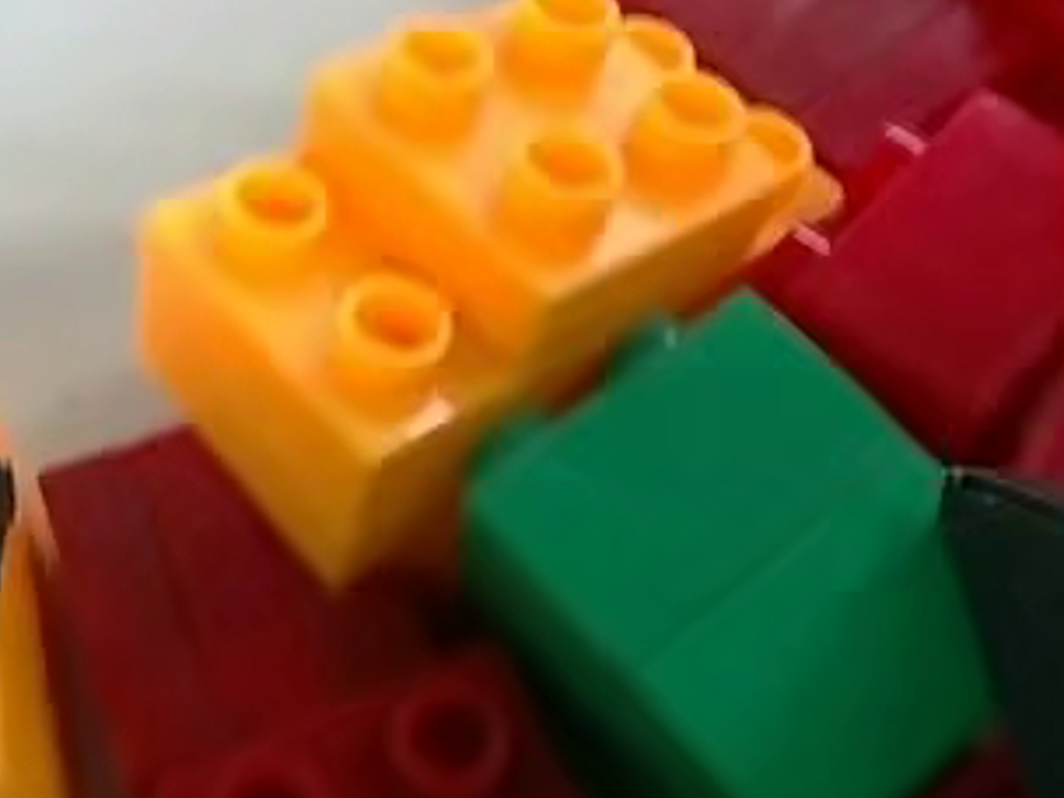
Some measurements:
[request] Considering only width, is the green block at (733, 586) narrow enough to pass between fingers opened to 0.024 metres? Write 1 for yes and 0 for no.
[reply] 0
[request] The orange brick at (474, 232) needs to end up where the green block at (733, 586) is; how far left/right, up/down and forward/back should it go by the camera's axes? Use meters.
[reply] 0.018 metres right, then 0.027 metres down, then 0.010 metres back
